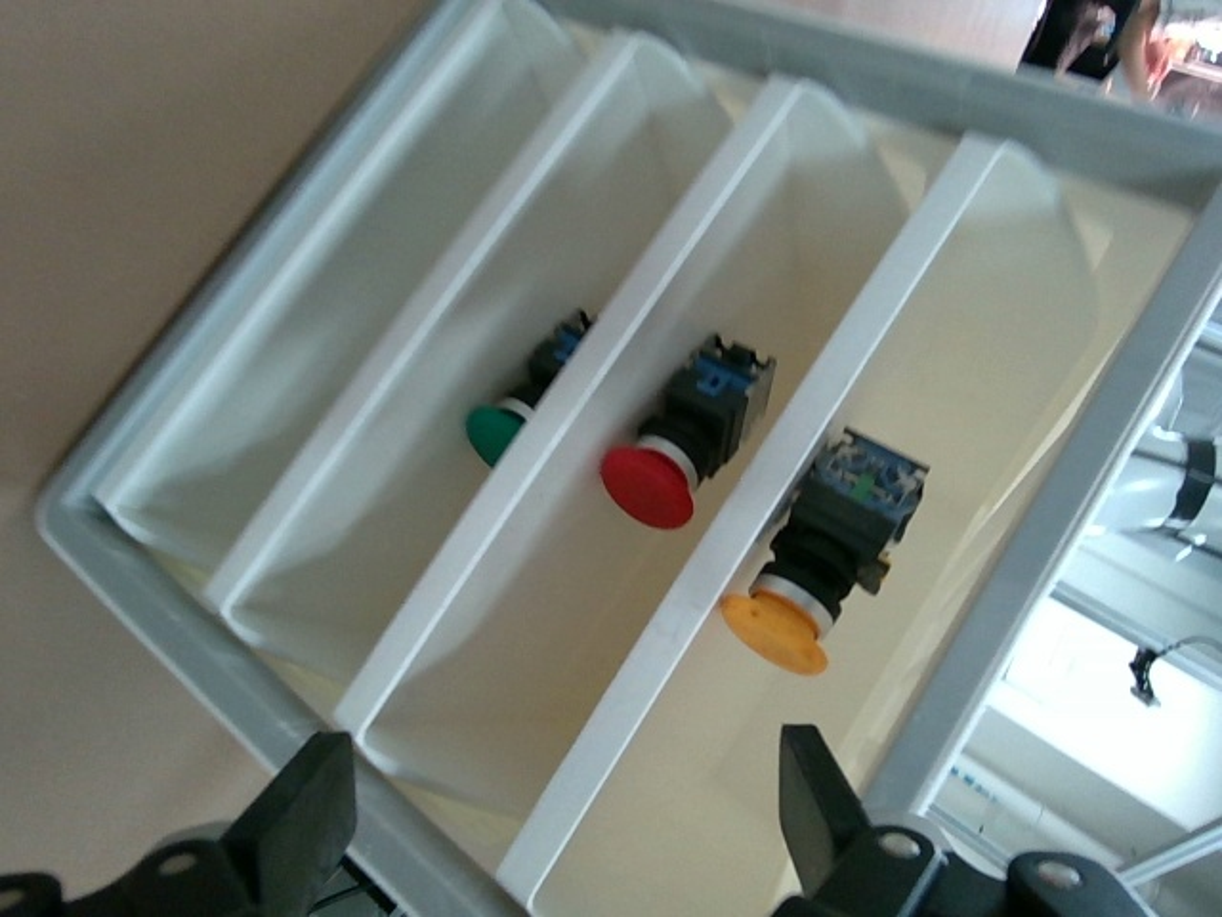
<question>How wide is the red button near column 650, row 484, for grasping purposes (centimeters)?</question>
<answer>around 3.6 cm</answer>
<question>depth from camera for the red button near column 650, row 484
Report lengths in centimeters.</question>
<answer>around 25.7 cm</answer>
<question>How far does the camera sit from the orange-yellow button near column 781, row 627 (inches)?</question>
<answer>around 8.7 in</answer>
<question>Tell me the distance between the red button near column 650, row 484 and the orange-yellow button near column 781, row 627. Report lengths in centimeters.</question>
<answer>around 6.7 cm</answer>
